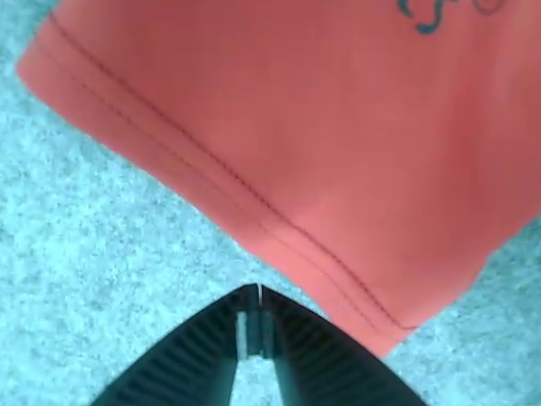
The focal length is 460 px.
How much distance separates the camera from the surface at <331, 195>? 147mm
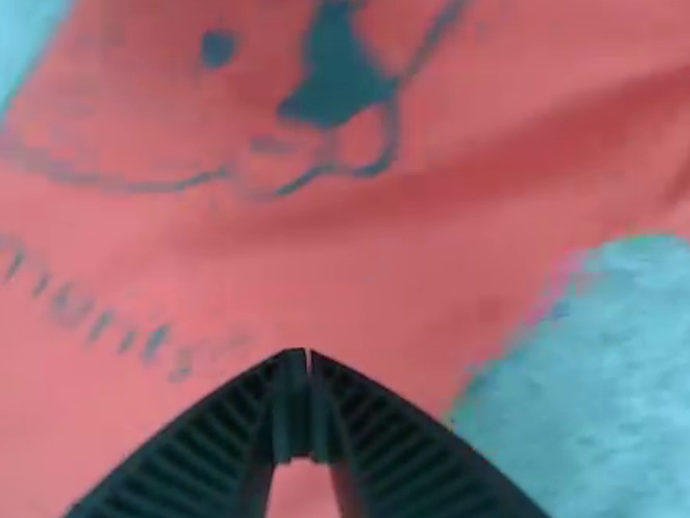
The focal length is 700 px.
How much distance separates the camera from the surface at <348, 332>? 198mm
